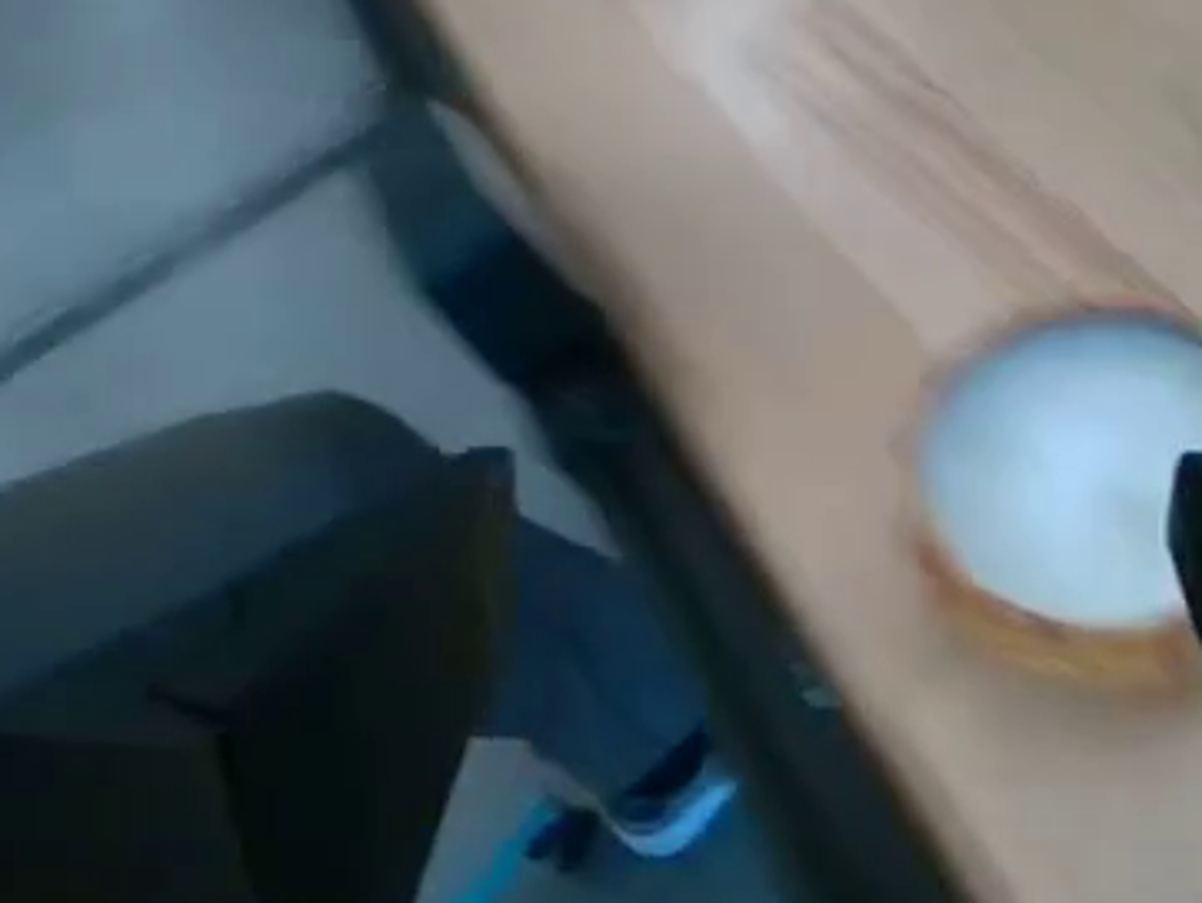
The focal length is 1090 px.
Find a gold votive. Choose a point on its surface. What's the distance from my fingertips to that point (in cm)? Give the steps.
Where the fingertips would meet: at (861, 502), depth: about 10.9 cm
Gold votive: at (1060, 504), depth: about 17.1 cm
Forward = object depth - fingertip depth = 17.1 - 10.9 = 6.2 cm
Right of the fingertips: about 3.7 cm
Down from the fingertips: about 1.1 cm
Total distance = sqrt(forward^2 + right^2 + down^2) = sqrt(6.2^2 + 3.7^2 + 1.1^2) = 7.3 cm
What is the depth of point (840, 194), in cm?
26.3
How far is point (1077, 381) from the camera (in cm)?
18.2
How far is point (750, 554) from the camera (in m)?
0.219
